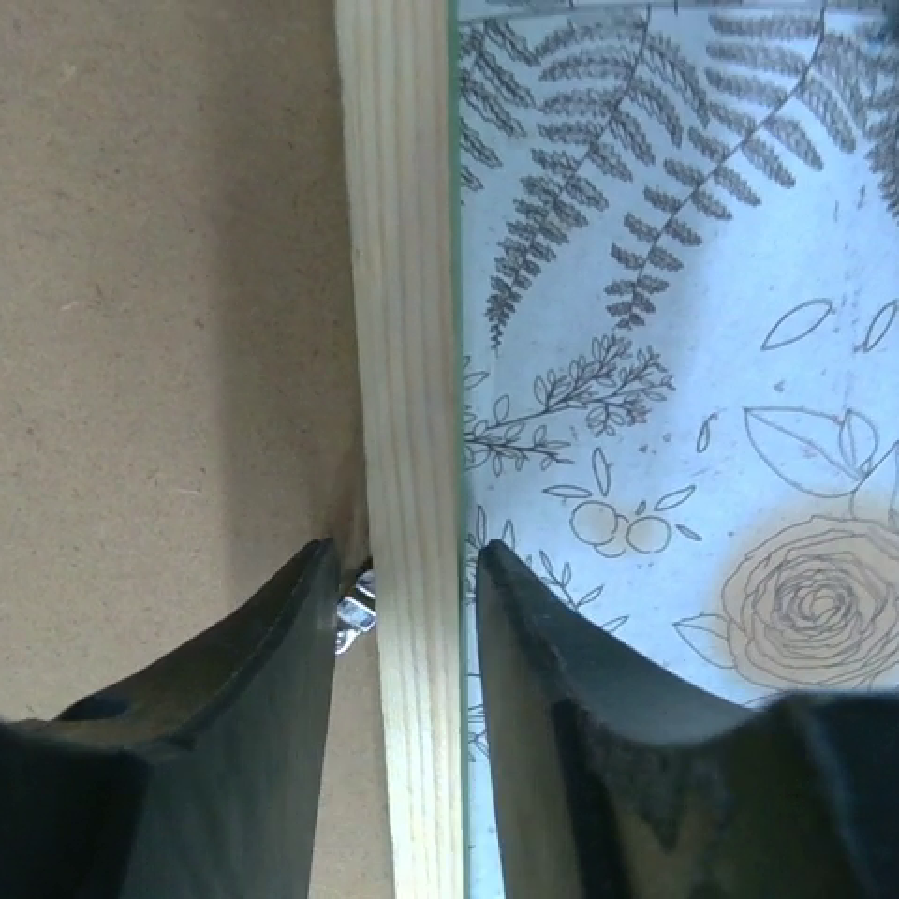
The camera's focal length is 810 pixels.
For the fingers to line up with the clip at pixel column 356, row 609, the hand should shift 1 centimeter left.
The estimated depth of the clip at pixel column 356, row 609 from the camera is 15 centimeters.
